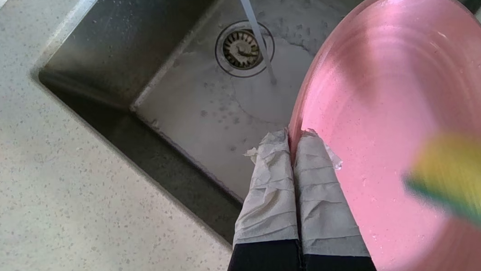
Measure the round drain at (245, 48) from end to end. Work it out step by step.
Physical span ≈ 12.7 cm
Endpoints: (215, 48), (274, 48)
Span in the image = 274 − 215 = 59 px
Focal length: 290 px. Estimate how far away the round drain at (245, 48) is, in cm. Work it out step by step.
Distance from the camera = focal length × physical span ÷ span in the image = 290 × 12.7 ÷ 59 = 62.4 cm
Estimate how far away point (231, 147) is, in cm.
59.9
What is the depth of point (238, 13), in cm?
64.4
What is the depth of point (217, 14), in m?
0.645
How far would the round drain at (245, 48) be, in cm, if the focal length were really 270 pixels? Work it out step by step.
Distance from the camera = focal length × physical span ÷ span in the image = 270 × 12.7 ÷ 59 = 58.1 cm
